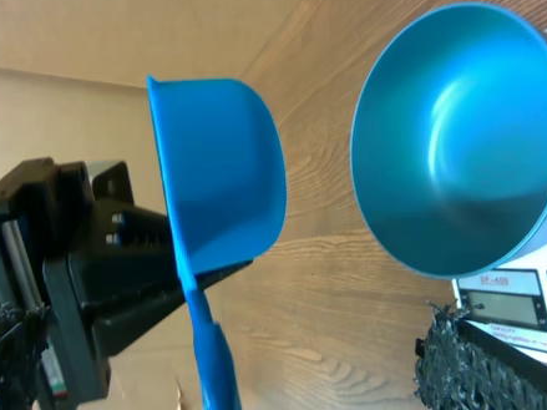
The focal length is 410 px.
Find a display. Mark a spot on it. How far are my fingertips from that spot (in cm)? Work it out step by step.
Where the fingertips would meet: at (237, 332), depth ≈ 9.5 cm
Display: at (511, 308), depth ≈ 28.5 cm
Forward = object depth − fingertip depth = 28.5 − 9.5 = 19.0 cm
Right of the fingertips ≈ 19.5 cm
Down from the fingertips ≈ 5.4 cm
Straight-line distance = √(forward² + right² + down²) = √(19.0² + 19.5² + 5.4²) = 27.8 cm
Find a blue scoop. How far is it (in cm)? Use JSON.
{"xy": [218, 142], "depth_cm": 13.9}
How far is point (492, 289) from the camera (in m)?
0.297
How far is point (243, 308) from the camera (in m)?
0.819
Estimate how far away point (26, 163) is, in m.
0.179
